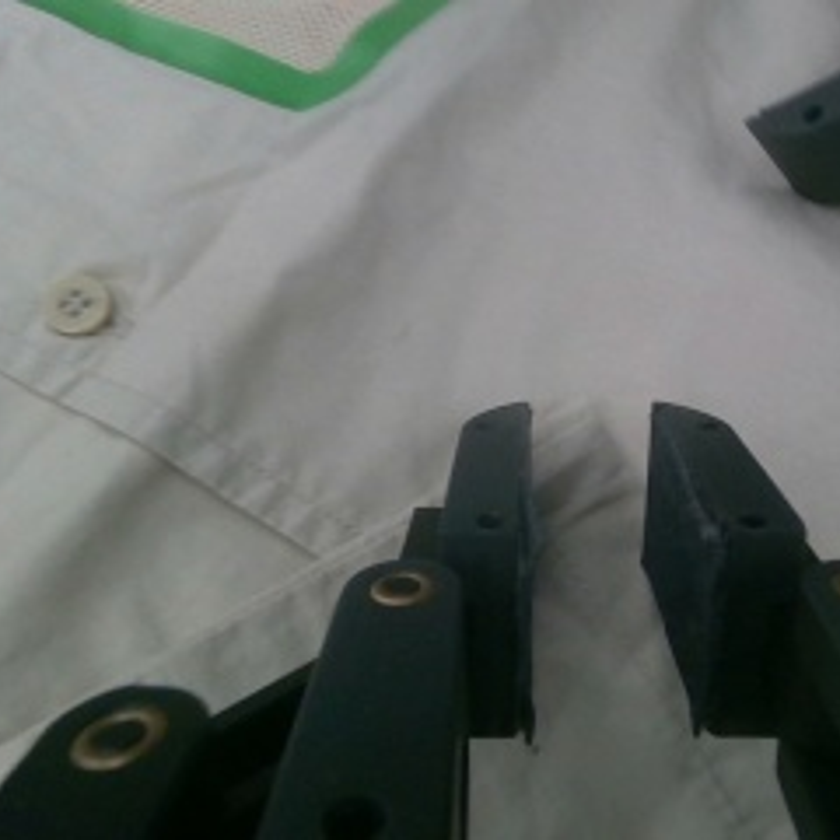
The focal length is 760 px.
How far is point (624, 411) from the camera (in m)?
0.116
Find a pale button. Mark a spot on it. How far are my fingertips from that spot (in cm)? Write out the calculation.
Where the fingertips would meet: pixel (583, 471), depth ≈ 11.4 cm
Pale button: pixel (78, 306), depth ≈ 11.9 cm
Forward = object depth - fingertip depth = 11.9 - 11.4 = 0.5 cm
Right of the fingertips ≈ -7.9 cm
Down from the fingertips ≈ -2.6 cm
Straight-line distance = sqrt(forward^2 + right^2 + down^2) = sqrt(0.5^2 + (-7.9)^2 + (-2.6)^2) = 8.3 cm
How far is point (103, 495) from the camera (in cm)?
10.7
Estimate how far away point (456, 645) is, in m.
0.056
